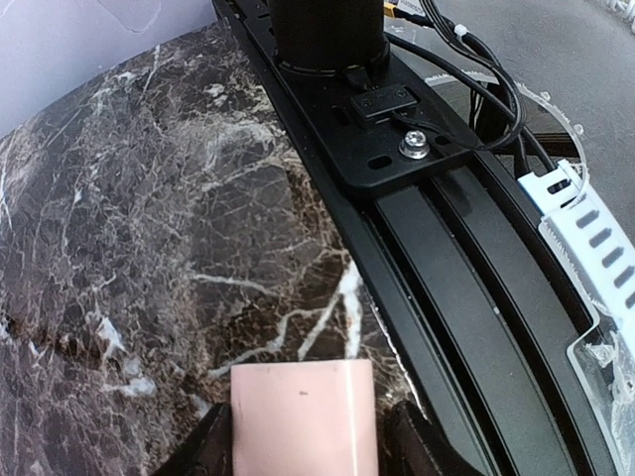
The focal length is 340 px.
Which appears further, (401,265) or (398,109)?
(398,109)

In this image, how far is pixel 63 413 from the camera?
0.111 metres

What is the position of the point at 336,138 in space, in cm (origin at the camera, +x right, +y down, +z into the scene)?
(1.3, -4.7, 15.3)

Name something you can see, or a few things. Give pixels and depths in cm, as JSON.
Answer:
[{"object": "plug", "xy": [303, 416], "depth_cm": 8.0}]

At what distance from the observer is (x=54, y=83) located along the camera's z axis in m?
0.285

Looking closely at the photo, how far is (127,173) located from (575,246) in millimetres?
231

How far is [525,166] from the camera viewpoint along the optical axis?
14.5 cm

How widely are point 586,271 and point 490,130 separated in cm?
9.5

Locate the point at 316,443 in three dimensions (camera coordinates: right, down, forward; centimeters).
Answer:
(0.2, 5.3, 7.7)

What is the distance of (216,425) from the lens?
3.01 inches

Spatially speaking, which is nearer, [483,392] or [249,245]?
[483,392]

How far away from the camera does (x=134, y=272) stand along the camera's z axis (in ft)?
0.463

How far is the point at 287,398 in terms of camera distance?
0.272 feet

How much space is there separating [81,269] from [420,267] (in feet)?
0.523

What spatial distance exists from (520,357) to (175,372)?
130 mm

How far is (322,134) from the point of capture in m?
0.155

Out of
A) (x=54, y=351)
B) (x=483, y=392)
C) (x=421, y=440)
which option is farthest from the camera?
(x=54, y=351)

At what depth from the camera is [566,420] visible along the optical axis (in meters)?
0.089
